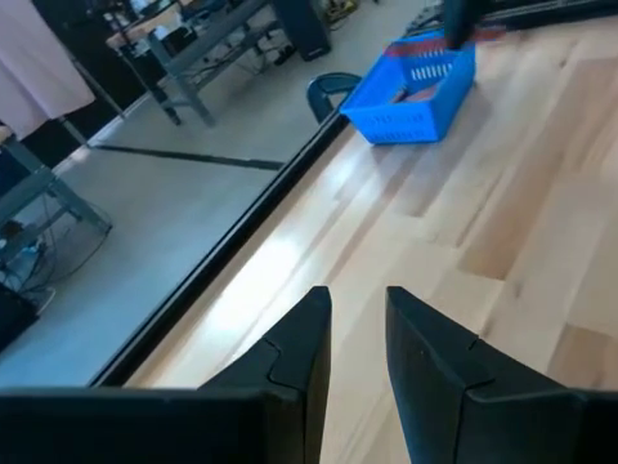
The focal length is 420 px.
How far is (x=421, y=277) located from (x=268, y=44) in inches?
159.60

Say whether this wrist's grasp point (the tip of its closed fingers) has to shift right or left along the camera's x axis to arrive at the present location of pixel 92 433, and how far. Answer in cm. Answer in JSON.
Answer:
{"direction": "left", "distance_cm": 3.2}

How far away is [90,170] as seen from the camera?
4.073 m

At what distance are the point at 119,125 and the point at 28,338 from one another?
3.023 meters

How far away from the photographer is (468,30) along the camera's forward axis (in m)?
0.255

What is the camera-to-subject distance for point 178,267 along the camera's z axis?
216.5 cm

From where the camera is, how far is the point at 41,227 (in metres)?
2.934

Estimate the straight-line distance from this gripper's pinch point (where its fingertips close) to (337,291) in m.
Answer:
0.248

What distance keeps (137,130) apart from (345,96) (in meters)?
4.225

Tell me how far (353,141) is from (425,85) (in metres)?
0.123

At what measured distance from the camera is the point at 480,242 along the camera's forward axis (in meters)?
0.321

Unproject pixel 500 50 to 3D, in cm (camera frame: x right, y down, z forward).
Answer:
(23.7, -22.4, 50.6)

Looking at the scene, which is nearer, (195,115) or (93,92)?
(195,115)

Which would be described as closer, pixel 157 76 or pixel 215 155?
pixel 215 155

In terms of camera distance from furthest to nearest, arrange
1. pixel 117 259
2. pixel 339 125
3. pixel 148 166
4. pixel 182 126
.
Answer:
pixel 182 126 → pixel 148 166 → pixel 117 259 → pixel 339 125

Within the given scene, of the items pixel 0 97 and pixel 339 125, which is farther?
pixel 0 97

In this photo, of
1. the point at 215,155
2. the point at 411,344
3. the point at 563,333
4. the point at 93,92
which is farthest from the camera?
the point at 93,92

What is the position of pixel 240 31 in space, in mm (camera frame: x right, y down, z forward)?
(-628, -1831, 3836)

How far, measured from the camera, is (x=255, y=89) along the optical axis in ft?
11.643

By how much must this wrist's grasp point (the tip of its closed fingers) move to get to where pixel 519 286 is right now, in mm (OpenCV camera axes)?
(131, 18, 171)

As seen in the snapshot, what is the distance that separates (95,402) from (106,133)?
536.5 centimetres

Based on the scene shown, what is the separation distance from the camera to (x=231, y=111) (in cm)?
343.3

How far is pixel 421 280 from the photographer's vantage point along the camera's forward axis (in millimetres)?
323

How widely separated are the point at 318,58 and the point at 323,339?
3.624 meters

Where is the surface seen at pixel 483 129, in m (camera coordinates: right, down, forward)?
(0.177, -0.104, 0.416)

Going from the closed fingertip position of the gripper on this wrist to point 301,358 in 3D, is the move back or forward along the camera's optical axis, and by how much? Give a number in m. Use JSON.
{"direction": "back", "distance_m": 0.043}

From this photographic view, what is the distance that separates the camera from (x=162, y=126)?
3.987m
